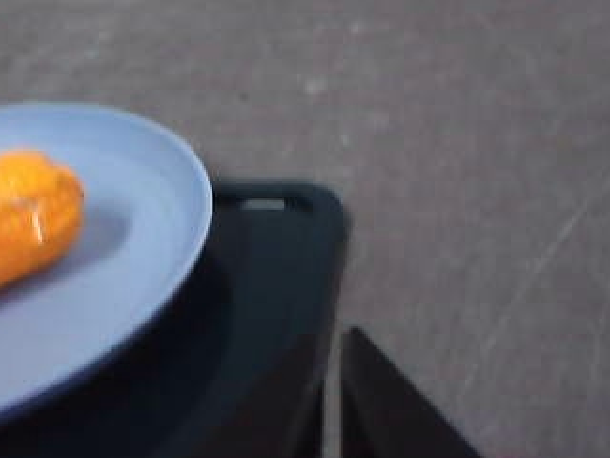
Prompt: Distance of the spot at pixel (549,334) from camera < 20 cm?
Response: No

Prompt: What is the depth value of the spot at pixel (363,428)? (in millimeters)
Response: 94

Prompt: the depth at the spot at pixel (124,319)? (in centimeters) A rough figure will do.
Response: 32

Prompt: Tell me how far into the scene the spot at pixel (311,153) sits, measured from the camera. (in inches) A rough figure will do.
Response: 16

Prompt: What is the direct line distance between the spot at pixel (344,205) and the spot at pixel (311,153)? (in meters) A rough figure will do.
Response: 0.05

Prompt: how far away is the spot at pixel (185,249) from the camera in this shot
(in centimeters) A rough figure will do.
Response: 33

